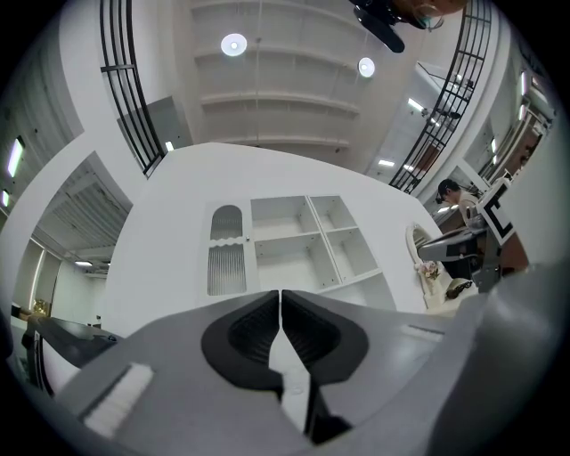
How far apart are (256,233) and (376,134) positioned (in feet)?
20.63

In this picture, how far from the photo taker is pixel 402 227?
47.76 inches

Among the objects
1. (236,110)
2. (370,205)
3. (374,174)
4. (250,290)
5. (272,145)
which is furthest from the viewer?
(374,174)

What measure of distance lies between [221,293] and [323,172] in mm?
1693

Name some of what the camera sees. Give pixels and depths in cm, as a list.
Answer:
- white hutch [293, 246]: 85.1 cm

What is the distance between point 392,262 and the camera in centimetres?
95.2

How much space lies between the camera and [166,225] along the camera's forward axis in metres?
0.96

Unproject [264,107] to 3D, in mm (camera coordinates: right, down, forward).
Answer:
(-552, -3959, 3614)

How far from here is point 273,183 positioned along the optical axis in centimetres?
136.4

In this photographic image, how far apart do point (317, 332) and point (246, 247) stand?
63.0 centimetres

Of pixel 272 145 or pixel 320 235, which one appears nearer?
pixel 320 235

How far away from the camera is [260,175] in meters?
1.44

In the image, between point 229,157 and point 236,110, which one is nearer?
point 229,157

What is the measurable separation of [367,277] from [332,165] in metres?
1.69

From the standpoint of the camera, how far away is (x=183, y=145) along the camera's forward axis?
3119mm

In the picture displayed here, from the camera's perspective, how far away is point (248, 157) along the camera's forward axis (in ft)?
5.55

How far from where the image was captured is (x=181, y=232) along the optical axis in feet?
3.07

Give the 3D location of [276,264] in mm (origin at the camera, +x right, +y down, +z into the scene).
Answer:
(-34, 262, 895)
